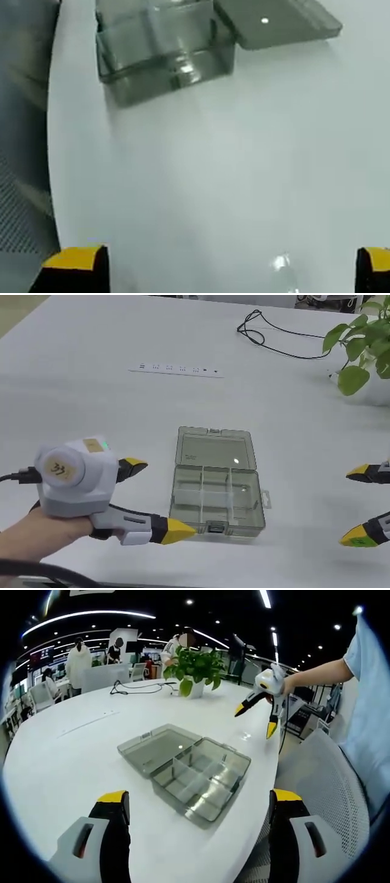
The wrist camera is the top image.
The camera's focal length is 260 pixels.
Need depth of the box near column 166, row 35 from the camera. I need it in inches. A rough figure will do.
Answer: 9
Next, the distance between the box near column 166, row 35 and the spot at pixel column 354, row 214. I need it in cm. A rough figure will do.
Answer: 22
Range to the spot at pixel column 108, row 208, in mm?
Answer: 184
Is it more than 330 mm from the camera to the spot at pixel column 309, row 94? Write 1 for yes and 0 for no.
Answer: 0
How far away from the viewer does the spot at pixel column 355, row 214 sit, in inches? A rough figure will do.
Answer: 6
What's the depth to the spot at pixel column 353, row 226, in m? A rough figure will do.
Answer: 0.16
